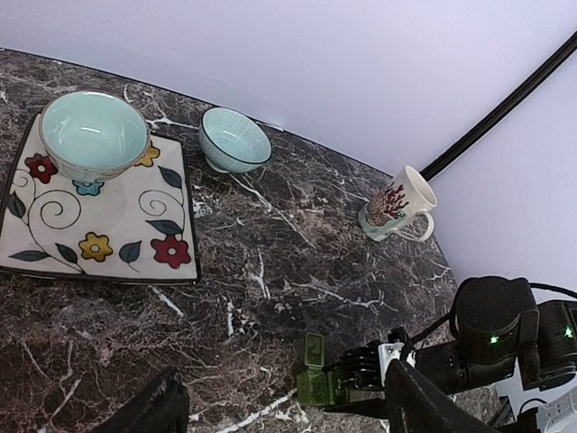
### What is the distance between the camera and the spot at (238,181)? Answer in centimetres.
45 centimetres

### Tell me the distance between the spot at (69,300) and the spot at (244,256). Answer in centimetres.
21 centimetres

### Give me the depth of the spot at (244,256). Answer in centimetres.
38 centimetres

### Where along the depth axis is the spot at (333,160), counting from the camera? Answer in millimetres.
682 millimetres

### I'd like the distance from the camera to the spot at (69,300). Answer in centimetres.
23 centimetres

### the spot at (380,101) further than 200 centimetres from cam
no

